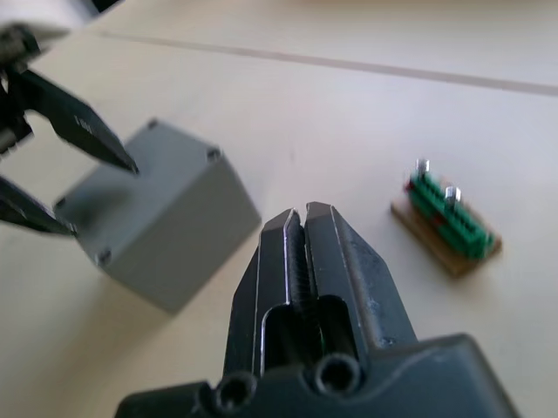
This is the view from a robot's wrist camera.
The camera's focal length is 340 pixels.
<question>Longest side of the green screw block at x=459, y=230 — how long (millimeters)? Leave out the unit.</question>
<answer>48</answer>
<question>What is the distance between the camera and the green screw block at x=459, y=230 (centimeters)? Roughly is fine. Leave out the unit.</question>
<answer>14</answer>
